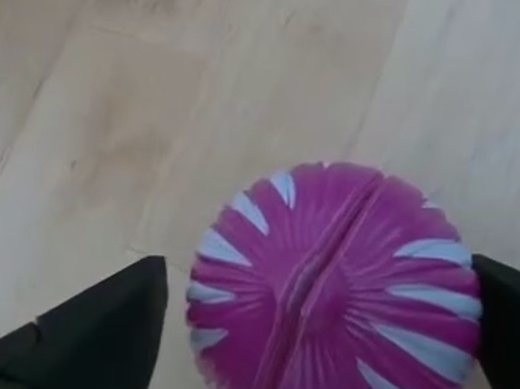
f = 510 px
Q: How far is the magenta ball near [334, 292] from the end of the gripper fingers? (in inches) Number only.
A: 1.1
